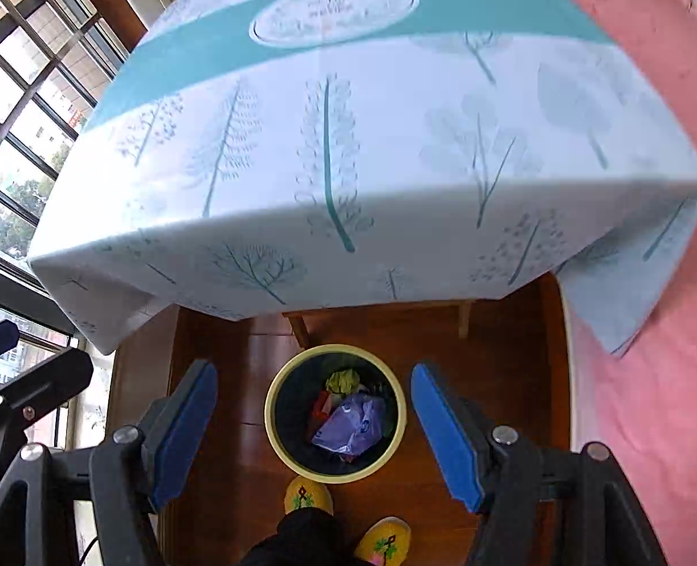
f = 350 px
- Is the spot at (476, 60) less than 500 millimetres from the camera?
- yes
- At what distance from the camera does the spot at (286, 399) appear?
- about 621 millimetres
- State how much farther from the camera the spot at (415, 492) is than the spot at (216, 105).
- about 412 millimetres
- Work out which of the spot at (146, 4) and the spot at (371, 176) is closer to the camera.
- the spot at (371, 176)
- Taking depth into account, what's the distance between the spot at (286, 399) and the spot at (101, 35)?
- about 1031 millimetres
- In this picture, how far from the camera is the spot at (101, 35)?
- about 571 millimetres
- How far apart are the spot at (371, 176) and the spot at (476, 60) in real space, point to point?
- about 151 millimetres
